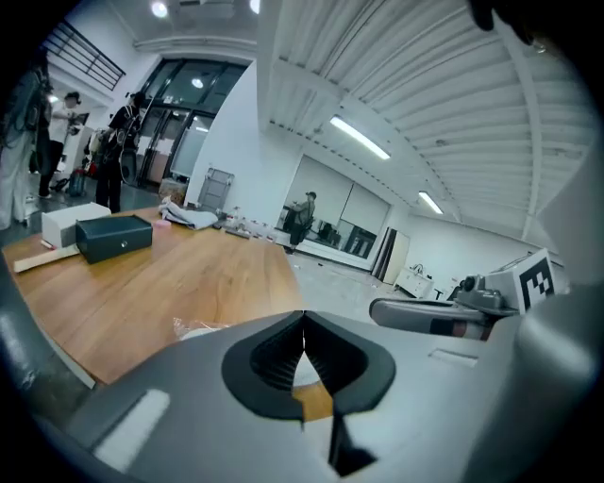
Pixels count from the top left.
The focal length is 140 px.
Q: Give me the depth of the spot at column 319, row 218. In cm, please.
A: Around 374.6 cm
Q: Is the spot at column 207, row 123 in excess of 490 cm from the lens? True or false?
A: False
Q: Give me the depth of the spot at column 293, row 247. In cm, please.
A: Around 333.9 cm
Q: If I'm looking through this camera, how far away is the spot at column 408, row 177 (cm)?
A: Around 263.6 cm
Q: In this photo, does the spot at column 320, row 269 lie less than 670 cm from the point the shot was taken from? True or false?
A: True
